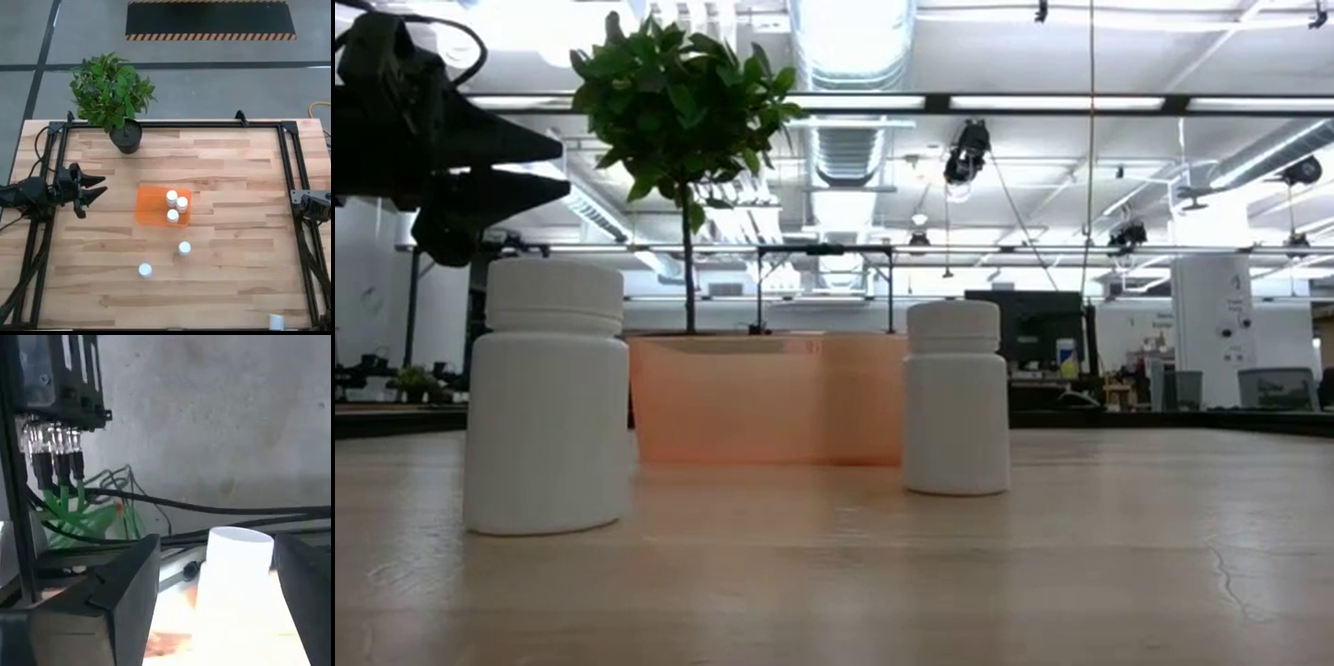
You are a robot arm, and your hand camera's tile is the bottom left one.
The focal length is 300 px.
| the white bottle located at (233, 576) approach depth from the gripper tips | 45 mm |
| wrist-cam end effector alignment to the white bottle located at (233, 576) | right: 10 mm, then down: 43 mm |
